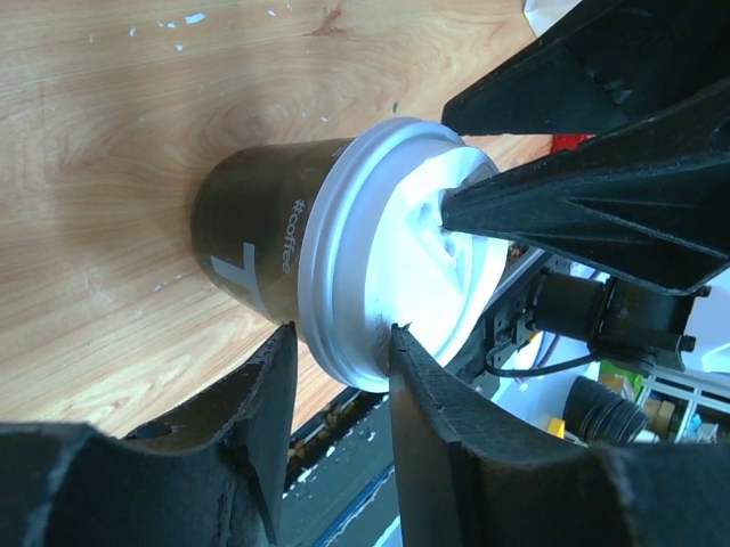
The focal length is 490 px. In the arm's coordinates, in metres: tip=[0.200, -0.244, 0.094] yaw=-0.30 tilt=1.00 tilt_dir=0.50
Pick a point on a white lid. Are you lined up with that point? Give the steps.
White lid: pixel (390, 262)
Going straight down, the gripper lands at: (259, 307)
Offset right in the image ≈ 0.005 m
Offset up in the image ≈ 0.024 m
Image right, in the arm's axes = (cos(yaw), sin(yaw)) = (cos(-0.30), sin(-0.30)) = (0.955, -0.296)
Image up, in the arm's axes = (-sin(yaw), cos(yaw)) = (0.296, 0.955)
Move = offset right · image right + offset up · image up = 0.005 · (0.955, -0.296) + 0.024 · (0.296, 0.955) = (0.012, 0.021) m
Goal = tip + move = (0.200, -0.244) + (0.012, 0.021) = (0.212, -0.223) m
Length of the move = √(0.012² + 0.021²) = 0.024 m
Lined up (within 0.02 m)? 0.024 ≥ 0.02, so no
